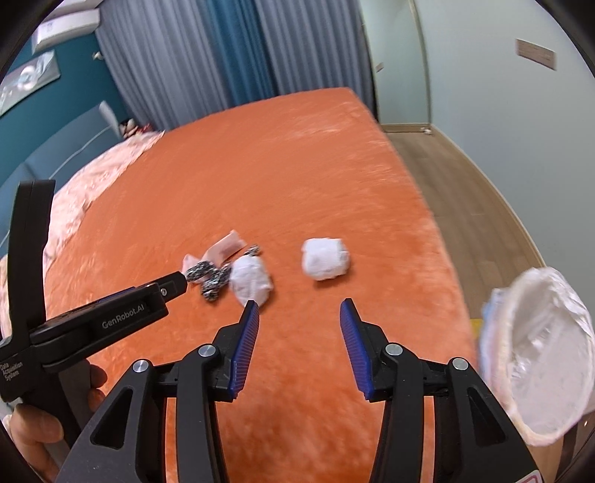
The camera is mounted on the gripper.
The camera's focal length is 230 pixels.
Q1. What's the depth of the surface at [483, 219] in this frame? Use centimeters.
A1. About 91.4 centimeters

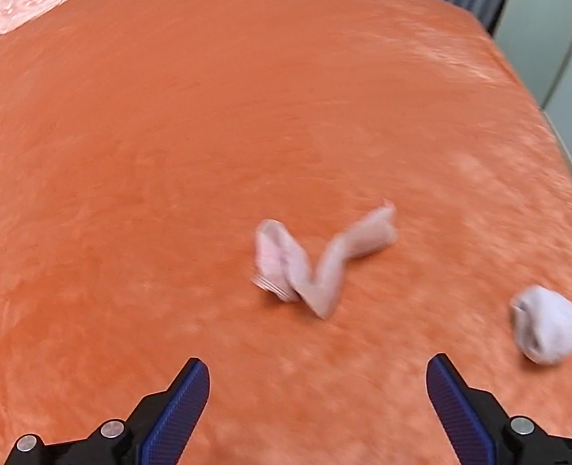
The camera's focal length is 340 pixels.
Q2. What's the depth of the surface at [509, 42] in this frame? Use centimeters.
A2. About 136.9 centimeters

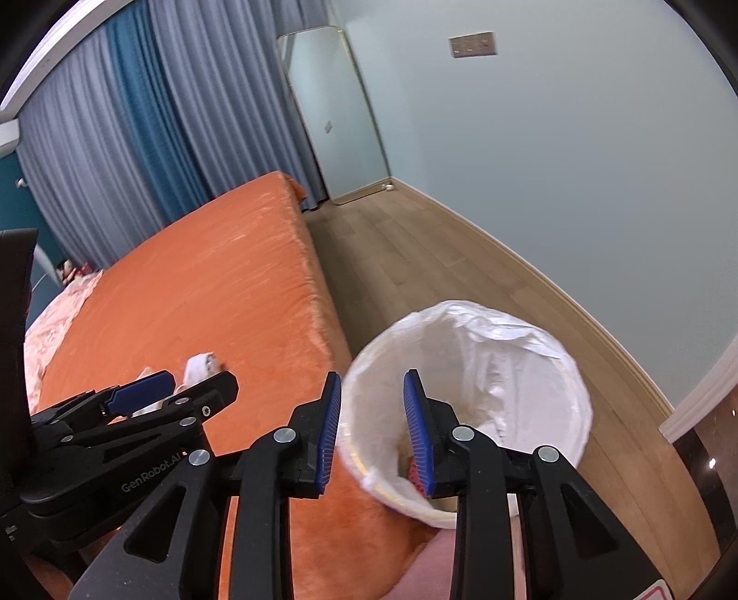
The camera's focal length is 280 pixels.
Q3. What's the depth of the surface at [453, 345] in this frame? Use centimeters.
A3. About 36.8 centimeters

